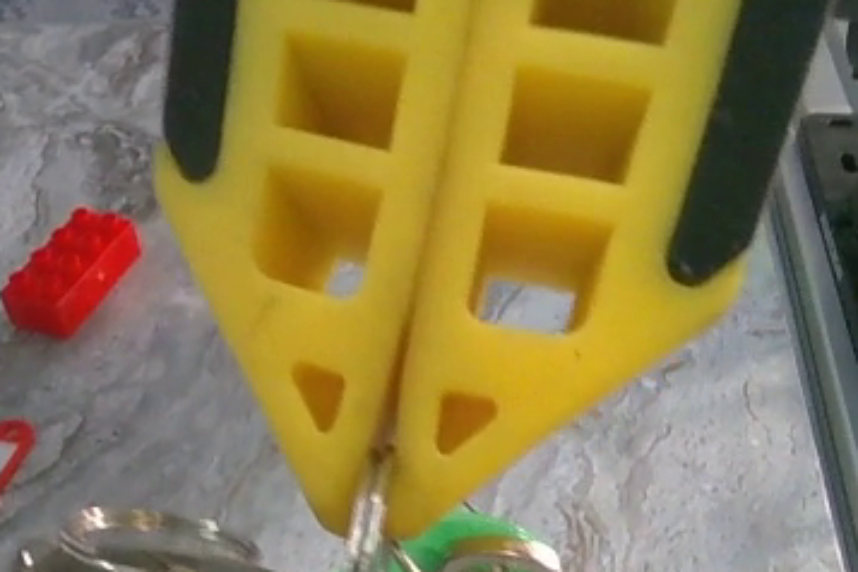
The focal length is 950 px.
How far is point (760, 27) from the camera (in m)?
0.070
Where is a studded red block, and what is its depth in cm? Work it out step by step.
Position in the image: (70, 275)
Edge pixels: (19, 326), (126, 219)
Size in pixels = √((126 − 19)² + (326 − 219)²) = 151 px
Actual size ≈ 6.8 cm
Depth = focal length × actual size / size in pixels = 950 × 6.8 / 151 = 42.8 cm
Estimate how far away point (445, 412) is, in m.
0.084
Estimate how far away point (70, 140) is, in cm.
53.3
